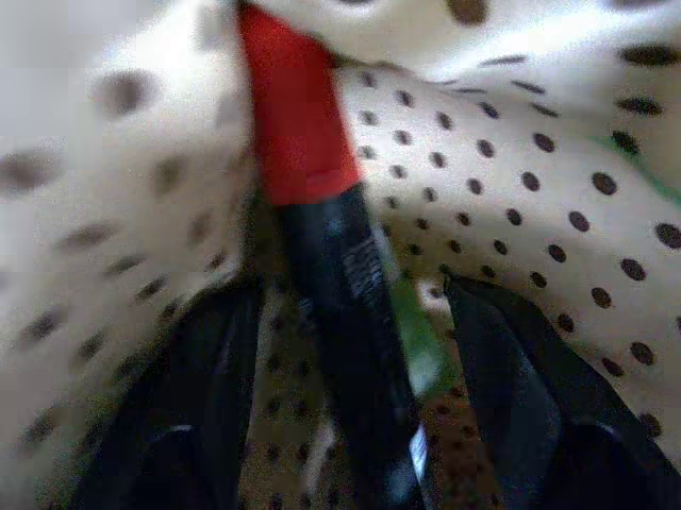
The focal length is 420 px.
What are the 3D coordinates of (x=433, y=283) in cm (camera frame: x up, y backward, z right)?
(-0.7, -11.1, 2.6)

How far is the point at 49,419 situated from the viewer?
0.199 ft

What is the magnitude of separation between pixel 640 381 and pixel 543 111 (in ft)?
0.18

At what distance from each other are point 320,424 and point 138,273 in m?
0.07

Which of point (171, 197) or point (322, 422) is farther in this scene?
point (322, 422)

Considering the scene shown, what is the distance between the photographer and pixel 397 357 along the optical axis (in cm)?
9.3

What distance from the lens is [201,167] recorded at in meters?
0.07

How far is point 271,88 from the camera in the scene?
0.07m

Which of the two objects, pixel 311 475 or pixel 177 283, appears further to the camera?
pixel 311 475

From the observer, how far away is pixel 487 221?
0.09 meters

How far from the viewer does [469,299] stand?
0.314 ft

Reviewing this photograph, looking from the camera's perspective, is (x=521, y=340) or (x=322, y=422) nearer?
(x=521, y=340)

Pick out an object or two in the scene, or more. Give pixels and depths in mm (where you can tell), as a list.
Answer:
- red marker (319, 213): 81 mm
- green marker (417, 351)

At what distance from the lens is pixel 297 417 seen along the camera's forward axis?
0.11 meters

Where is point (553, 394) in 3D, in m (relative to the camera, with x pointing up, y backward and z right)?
(-0.021, -0.062, 0.033)

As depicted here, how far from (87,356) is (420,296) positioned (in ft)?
0.26

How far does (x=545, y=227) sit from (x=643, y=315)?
0.02 m

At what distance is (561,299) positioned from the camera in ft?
0.28
